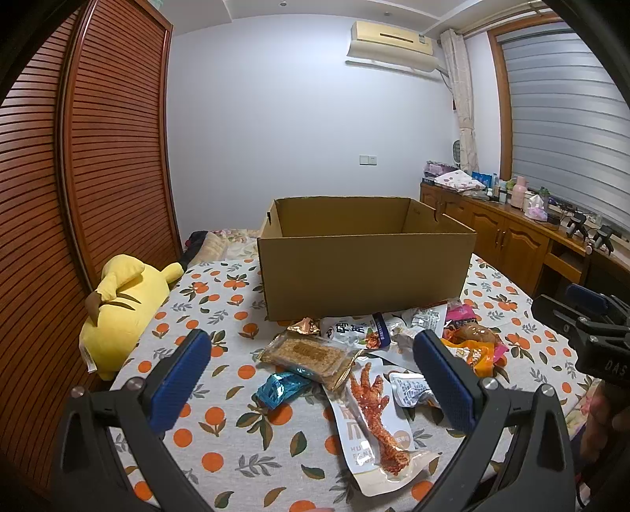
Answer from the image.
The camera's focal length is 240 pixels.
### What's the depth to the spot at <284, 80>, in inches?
Approximately 66.5 inches

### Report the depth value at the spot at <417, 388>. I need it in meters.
Approximately 0.207 meters

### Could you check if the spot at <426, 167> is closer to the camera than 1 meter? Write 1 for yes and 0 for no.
0

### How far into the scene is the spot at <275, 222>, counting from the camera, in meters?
Approximately 0.445 meters

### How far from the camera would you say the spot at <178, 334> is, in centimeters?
Approximately 29.3 centimeters

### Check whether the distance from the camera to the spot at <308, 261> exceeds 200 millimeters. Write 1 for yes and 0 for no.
1

